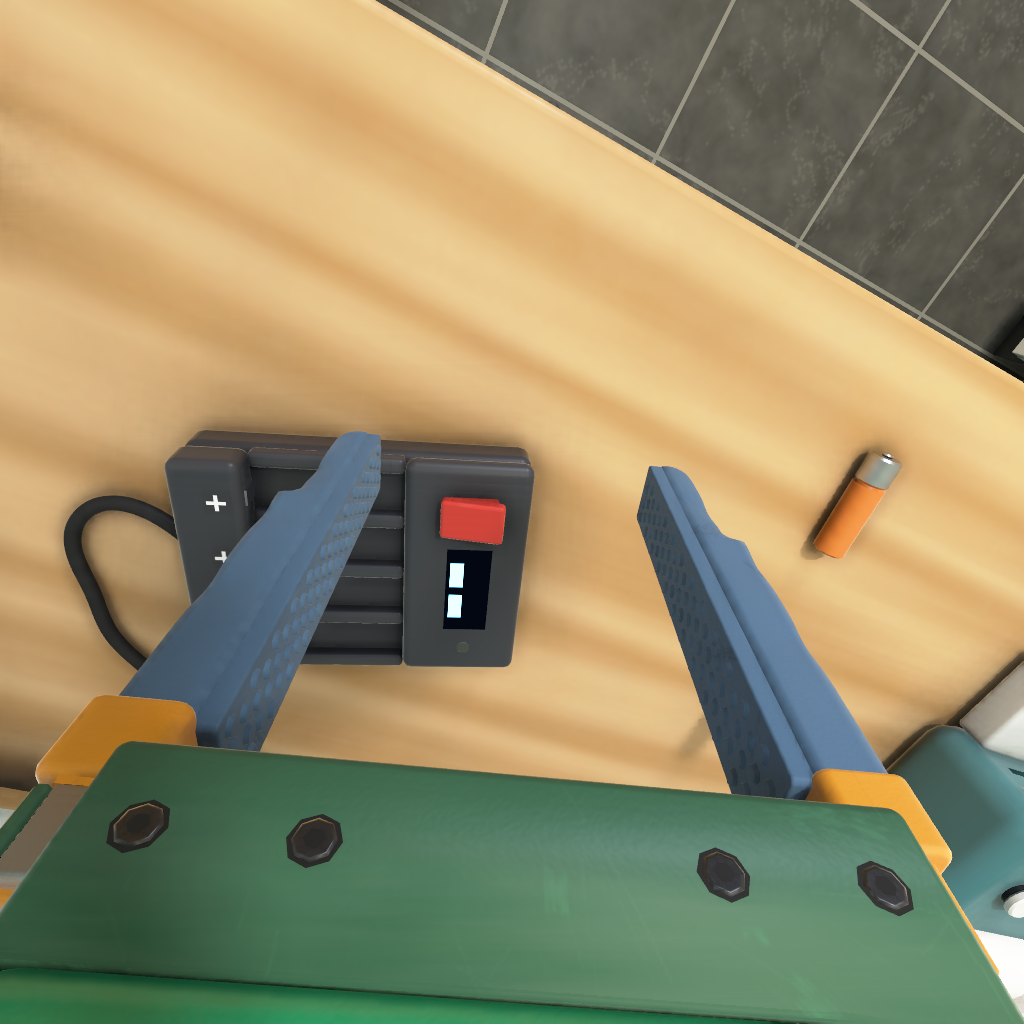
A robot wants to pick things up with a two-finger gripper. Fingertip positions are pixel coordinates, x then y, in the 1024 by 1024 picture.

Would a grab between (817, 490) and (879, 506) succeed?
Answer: Yes

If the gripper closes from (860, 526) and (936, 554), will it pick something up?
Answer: No

